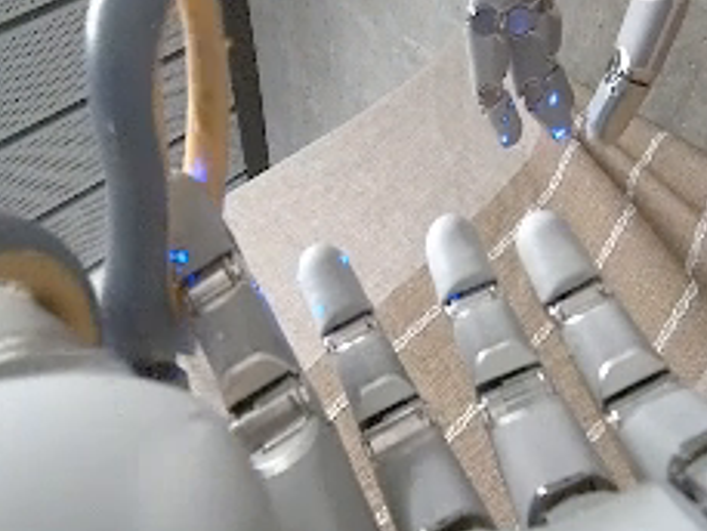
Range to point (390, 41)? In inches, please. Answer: Measured from the camera, point (390, 41) is 54 in away.
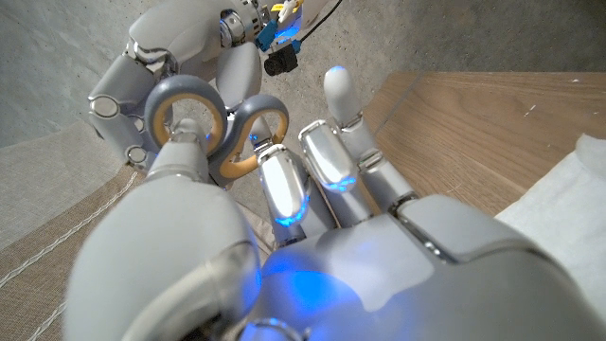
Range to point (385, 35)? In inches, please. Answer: Measured from the camera, point (385, 35) is 26 in away.
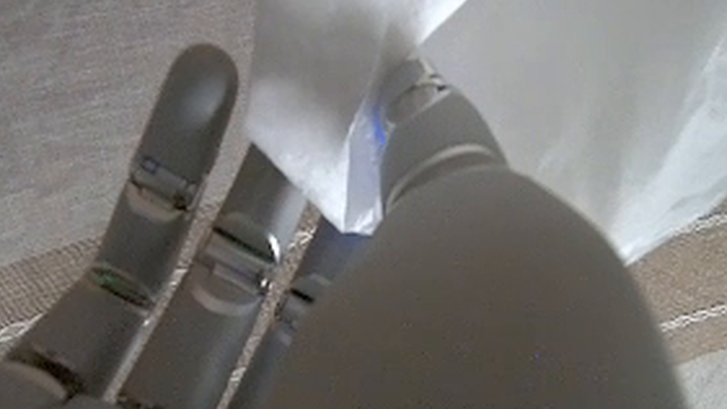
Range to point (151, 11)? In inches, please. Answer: Measured from the camera, point (151, 11) is 21 in away.
